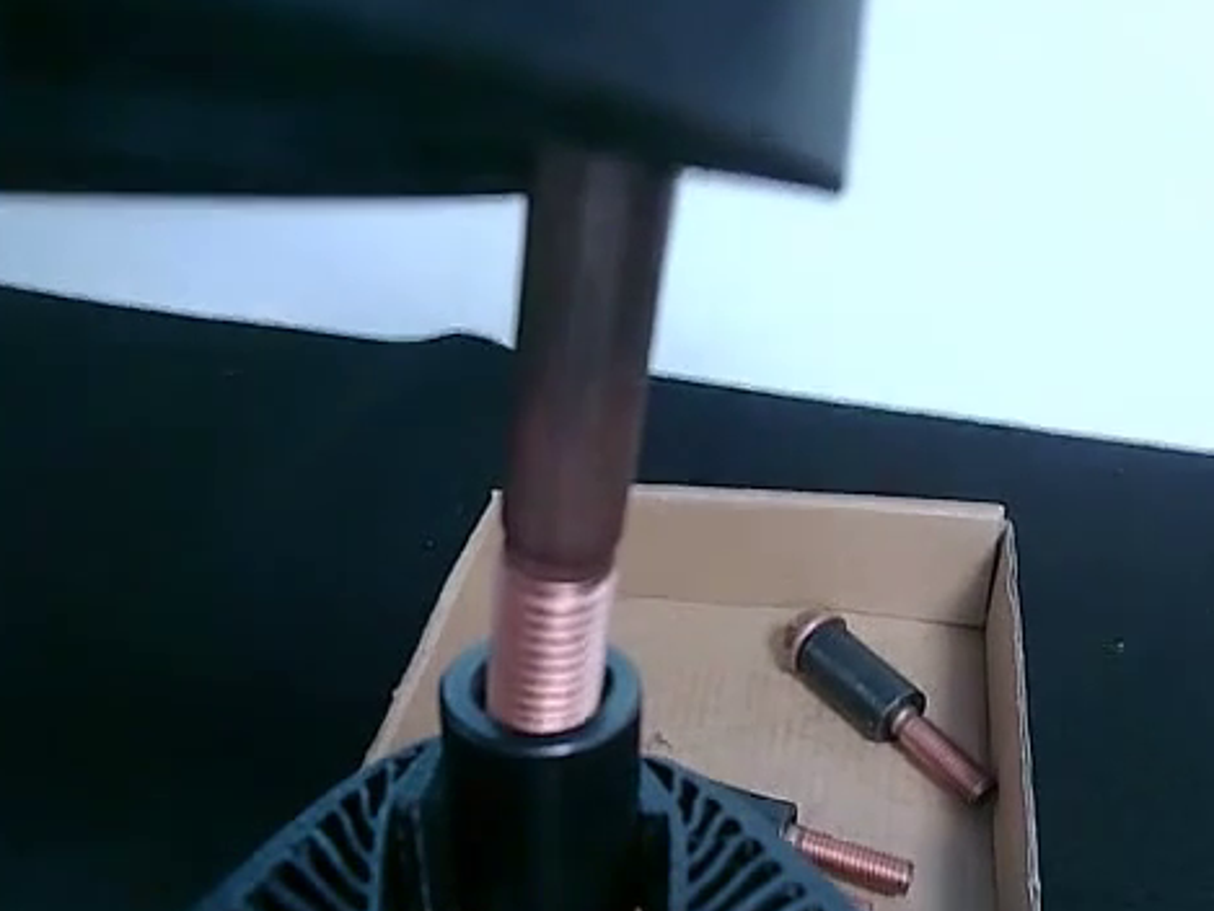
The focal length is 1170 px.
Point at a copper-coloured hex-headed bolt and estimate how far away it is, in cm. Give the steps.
Location: (819, 645)
Opposite edges: (791, 622), (985, 798)
Apparent size = sqrt((985 - 791)^2 + (798 - 622)^2) = 262 px
True size: about 7.1 cm
Depth = focal length * true size / apparent size = 1170 * 7.1 / 262 = 31.7 cm
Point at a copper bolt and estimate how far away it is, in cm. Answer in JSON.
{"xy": [863, 865], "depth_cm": 28.3}
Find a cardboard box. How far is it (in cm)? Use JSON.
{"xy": [720, 565], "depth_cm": 36.1}
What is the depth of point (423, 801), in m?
0.116
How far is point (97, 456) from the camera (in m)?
0.480
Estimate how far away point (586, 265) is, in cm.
8.3
